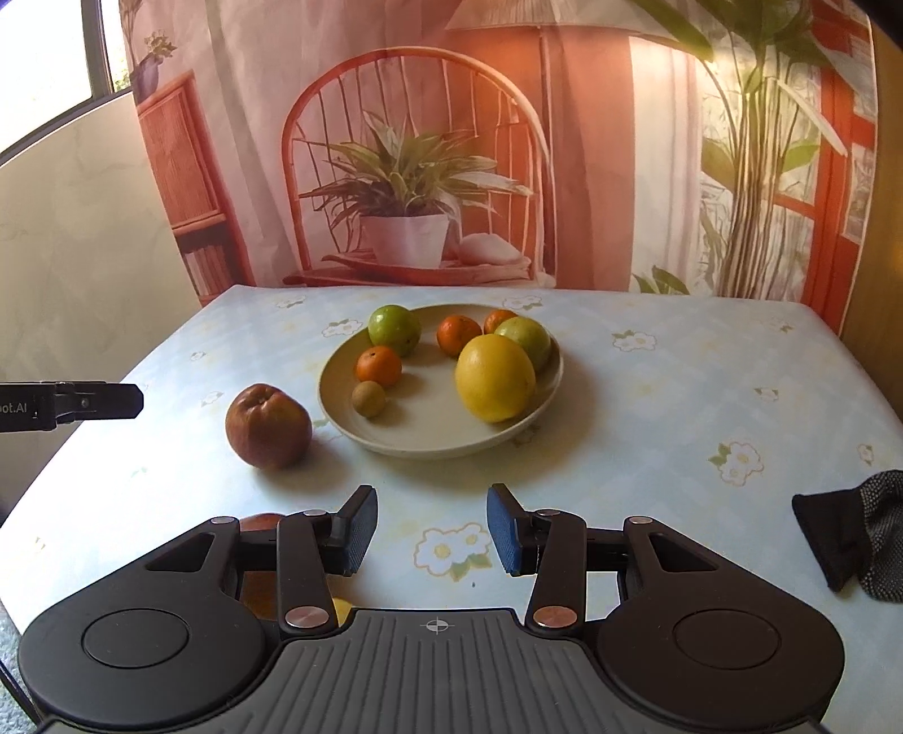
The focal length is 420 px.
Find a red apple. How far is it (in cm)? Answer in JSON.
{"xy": [268, 427], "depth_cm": 27.4}
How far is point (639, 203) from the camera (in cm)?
46.6
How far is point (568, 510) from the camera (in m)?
0.24
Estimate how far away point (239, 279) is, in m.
0.73
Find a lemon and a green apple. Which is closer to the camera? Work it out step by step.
Lemon: pixel (494, 373), depth: about 27.5 cm
Green apple: pixel (393, 327), depth: about 36.6 cm
Depths: 27.5 < 36.6
Answer: lemon
